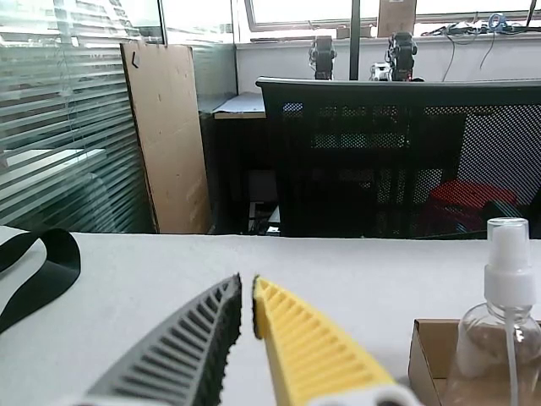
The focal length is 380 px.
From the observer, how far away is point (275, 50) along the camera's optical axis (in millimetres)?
1897

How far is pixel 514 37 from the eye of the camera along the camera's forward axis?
1.767 m

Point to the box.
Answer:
(428, 352)

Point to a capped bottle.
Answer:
(506, 338)

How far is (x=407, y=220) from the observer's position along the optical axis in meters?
0.729

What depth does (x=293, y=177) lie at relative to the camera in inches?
28.24

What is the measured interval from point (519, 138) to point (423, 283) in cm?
38.8

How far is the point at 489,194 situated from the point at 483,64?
57.70 inches

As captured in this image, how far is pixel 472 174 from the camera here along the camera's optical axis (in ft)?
2.235

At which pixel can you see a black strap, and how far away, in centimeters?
[42,274], 42.0 centimeters

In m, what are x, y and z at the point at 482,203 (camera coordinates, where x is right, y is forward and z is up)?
(0.393, 0.693, -0.005)

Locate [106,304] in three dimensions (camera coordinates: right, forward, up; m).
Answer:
(-0.166, 0.401, -0.108)

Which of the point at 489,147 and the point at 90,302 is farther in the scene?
the point at 489,147

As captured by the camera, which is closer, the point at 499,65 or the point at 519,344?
the point at 519,344

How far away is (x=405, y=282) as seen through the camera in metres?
0.417

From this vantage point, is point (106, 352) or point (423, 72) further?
point (423, 72)

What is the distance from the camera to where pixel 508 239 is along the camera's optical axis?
172 millimetres

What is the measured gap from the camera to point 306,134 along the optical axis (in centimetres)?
68.0

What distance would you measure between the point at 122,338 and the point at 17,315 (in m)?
0.112

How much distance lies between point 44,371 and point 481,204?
0.700 m
